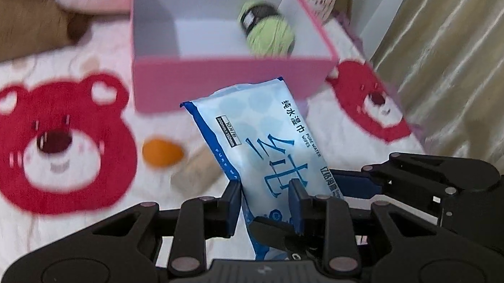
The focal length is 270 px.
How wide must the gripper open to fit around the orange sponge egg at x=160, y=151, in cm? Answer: I'd put it at 3.7 centimetres.
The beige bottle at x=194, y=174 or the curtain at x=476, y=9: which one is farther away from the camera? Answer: I'd go with the curtain.
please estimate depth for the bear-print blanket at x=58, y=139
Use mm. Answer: That's 285 millimetres.
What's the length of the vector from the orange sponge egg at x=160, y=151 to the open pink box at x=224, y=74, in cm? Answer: ~12.1 centimetres
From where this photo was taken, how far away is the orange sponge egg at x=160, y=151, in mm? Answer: About 306 millimetres.
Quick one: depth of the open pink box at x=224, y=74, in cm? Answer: Its depth is about 32.0 centimetres.
